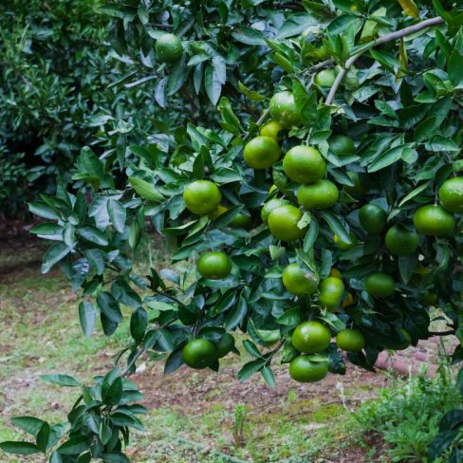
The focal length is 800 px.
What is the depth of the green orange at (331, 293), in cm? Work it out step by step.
Edges: (331, 276), (331, 310)
Physical size ≈ 6.5 cm
Apparent size = 310 - 276 = 34 px
Distance from the camera = focal length * physical size / apparent size = 800 * 6.5 / 34 = 152.9 cm
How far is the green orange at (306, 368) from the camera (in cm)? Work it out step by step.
Edges: (288, 368), (328, 368)
Physical size ≈ 7.6 cm
Apparent size = 328 - 288 = 40 px
Distance from the camera = focal length * physical size / apparent size = 800 * 7.6 / 40 = 152.0 cm
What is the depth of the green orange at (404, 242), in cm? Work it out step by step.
Edges: (384, 240), (419, 240)
Physical size ≈ 6.9 cm
Apparent size = 419 - 384 = 35 px
Distance from the camera = focal length * physical size / apparent size = 800 * 6.9 / 35 = 157.7 cm
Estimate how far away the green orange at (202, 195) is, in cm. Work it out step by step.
Edges: (182, 197), (221, 197)
Physical size ≈ 7.9 cm
Apparent size = 221 - 182 = 39 px
Distance from the camera = focal length * physical size / apparent size = 800 * 7.9 / 39 = 162.1 cm
